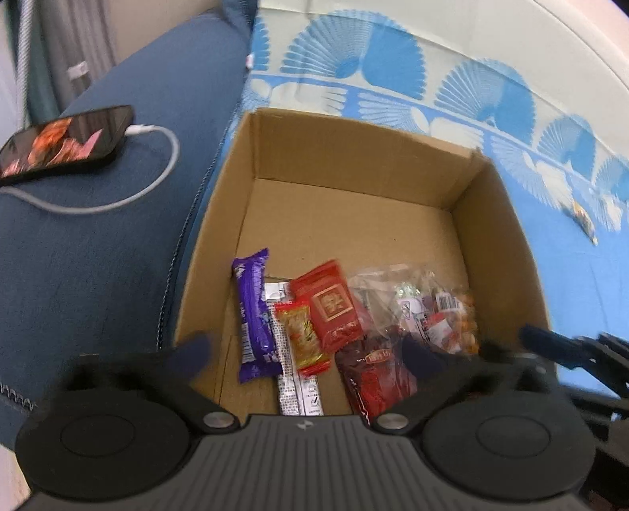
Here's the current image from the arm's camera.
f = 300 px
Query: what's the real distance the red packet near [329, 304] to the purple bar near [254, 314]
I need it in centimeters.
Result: The distance of the red packet near [329, 304] from the purple bar near [254, 314] is about 7.0 centimetres.
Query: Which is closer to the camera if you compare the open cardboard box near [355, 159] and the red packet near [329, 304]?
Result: Looking at the open cardboard box near [355, 159] and the red packet near [329, 304], the camera sits closer to the red packet.
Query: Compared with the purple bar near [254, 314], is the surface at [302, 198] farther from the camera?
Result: yes
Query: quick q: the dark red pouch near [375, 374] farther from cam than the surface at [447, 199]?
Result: no
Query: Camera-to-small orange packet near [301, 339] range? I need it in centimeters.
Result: The distance between the lens and the small orange packet near [301, 339] is 24.5 centimetres.
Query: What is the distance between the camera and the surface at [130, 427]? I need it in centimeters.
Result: From the lens, the surface at [130, 427] is about 4.6 centimetres away.
